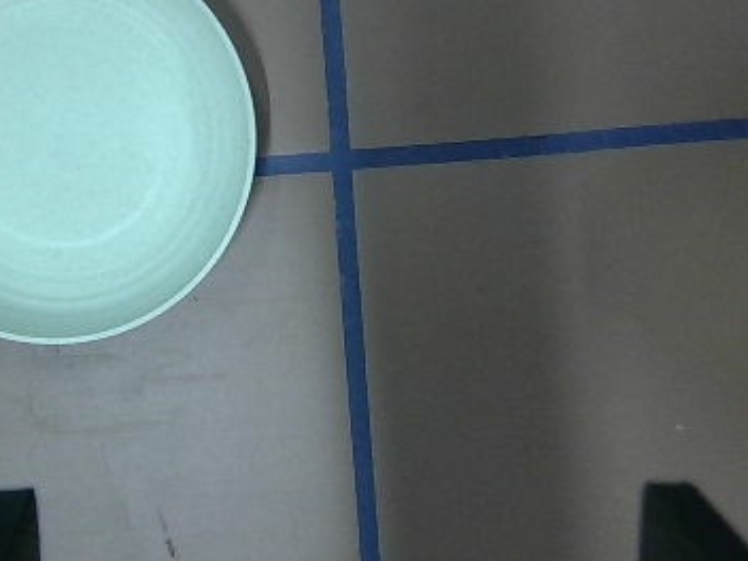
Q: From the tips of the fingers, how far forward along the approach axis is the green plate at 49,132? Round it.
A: It's 13 inches.
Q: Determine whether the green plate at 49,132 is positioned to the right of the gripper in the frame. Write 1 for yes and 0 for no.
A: 0
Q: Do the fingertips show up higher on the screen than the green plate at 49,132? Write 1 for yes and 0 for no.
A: 0.
